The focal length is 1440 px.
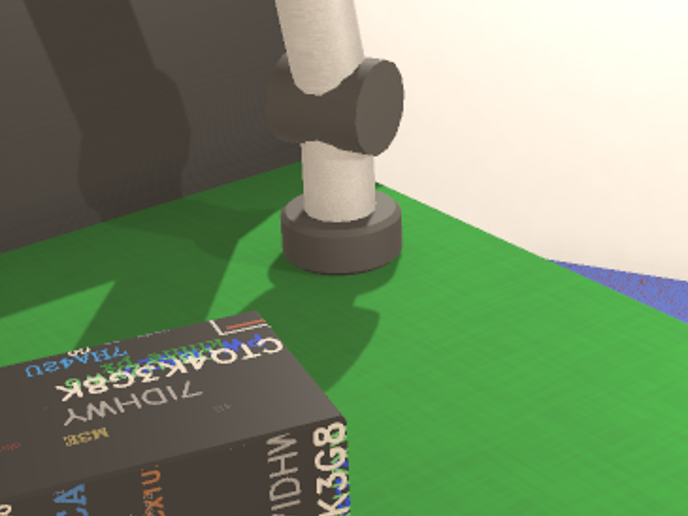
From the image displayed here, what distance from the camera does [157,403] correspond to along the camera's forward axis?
30.2cm

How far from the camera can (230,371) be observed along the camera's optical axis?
1.027 feet

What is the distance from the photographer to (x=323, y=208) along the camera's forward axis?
3.314 ft

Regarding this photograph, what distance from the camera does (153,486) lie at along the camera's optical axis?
0.283 meters

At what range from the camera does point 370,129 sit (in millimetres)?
977

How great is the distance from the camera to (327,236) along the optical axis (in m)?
0.998

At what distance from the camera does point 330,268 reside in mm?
1008

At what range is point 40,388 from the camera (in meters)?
0.309

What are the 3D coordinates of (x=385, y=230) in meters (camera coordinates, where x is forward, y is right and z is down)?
(1.009, 0.028, -0.019)

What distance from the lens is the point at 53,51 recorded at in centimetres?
104.4
